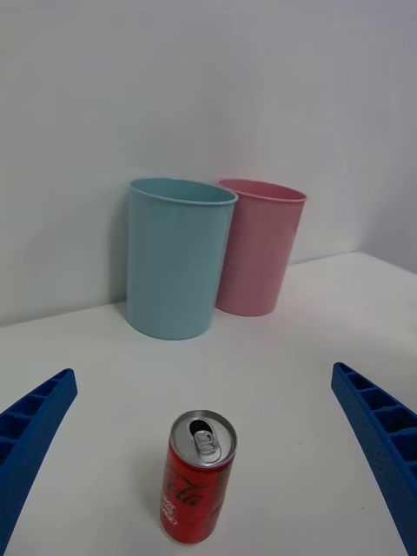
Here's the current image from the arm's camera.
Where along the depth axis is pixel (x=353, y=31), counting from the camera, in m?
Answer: Around 0.665m.
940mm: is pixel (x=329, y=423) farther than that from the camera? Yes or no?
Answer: No.
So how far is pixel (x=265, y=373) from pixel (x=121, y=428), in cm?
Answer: Around 21.7cm.
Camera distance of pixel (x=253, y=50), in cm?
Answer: Around 56.1cm.
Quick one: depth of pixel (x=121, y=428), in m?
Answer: Around 0.379m.
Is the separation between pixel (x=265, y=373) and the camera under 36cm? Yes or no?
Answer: No.
